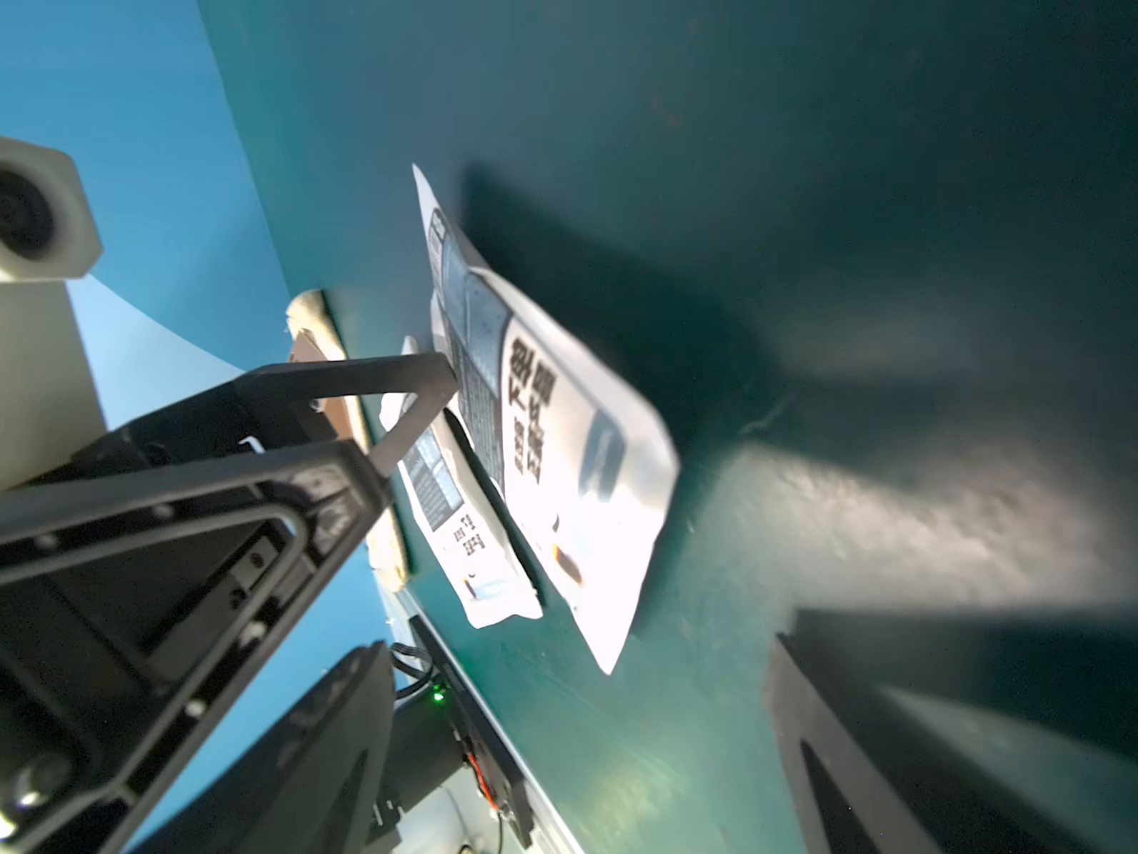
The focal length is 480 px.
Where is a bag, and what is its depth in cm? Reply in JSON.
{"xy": [555, 444], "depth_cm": 11.4}
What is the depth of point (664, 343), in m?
0.097
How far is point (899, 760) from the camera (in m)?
0.065
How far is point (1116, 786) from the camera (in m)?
0.060
